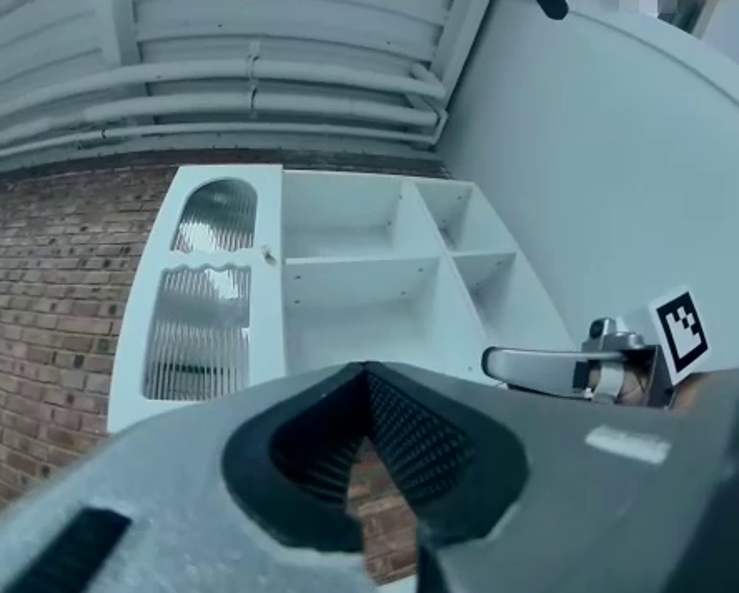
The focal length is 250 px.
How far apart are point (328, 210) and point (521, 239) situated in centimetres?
88.8

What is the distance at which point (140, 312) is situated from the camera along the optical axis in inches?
14.17

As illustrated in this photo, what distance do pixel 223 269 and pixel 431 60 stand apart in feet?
5.488

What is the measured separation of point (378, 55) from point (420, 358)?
5.232 feet

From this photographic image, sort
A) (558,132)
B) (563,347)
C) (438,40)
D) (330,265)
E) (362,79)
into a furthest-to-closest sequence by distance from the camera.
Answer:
(438,40), (362,79), (558,132), (563,347), (330,265)

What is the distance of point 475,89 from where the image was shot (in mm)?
1045

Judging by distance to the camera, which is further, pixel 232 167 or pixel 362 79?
pixel 362 79

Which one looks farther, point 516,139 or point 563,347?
point 516,139

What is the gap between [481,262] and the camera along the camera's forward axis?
27.73 inches

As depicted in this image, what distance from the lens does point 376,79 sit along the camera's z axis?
87.6 cm

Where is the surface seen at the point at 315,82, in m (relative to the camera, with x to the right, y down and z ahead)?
(-0.302, -1.206, 1.081)

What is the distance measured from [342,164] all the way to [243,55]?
33.72 inches

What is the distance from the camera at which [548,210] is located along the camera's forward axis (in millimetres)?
895

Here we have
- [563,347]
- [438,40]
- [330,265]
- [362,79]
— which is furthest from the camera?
[438,40]

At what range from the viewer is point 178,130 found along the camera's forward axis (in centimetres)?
84.1

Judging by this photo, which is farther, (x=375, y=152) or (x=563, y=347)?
(x=375, y=152)

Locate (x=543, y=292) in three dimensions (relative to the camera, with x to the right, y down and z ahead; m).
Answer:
(0.502, 0.006, 0.660)

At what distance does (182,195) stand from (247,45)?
1.137m

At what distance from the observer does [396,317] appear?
0.785 meters

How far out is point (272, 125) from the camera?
978 mm

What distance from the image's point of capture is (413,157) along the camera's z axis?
1.400 m

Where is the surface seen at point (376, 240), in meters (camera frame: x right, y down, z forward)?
(0.029, -0.205, 0.911)

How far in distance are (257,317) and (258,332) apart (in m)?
0.028
